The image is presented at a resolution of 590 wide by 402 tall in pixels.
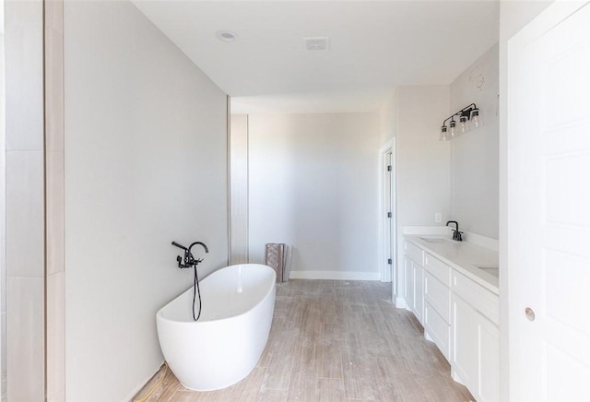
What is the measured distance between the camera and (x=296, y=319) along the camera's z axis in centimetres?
309

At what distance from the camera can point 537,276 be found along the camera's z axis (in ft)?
4.07

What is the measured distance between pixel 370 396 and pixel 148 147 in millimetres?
2274

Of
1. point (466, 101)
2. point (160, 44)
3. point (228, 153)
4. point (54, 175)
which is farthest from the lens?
point (228, 153)

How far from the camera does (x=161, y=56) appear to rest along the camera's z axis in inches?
84.4

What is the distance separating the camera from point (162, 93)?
7.04ft

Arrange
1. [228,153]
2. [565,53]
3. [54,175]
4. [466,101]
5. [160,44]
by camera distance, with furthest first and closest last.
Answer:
1. [228,153]
2. [466,101]
3. [160,44]
4. [54,175]
5. [565,53]

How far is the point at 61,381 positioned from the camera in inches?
52.3

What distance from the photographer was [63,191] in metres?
1.34

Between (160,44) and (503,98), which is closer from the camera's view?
(503,98)

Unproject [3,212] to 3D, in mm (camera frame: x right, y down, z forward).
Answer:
(-1467, 58, 1413)

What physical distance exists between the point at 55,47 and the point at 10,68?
202mm

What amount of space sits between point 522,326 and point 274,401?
1490 millimetres

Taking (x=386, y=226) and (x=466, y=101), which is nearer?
(x=466, y=101)

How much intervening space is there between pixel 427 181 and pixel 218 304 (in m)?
2.69

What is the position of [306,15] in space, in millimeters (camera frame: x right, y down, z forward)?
(80, -1293, 1956)

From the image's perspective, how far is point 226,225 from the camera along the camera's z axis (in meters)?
3.50

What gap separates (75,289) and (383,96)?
12.1ft

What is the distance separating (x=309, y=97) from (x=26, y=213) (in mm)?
3158

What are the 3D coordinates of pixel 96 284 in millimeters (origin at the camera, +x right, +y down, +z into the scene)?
(-1083, 455, 1531)

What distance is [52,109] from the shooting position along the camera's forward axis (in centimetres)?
128

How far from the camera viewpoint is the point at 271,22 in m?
2.04
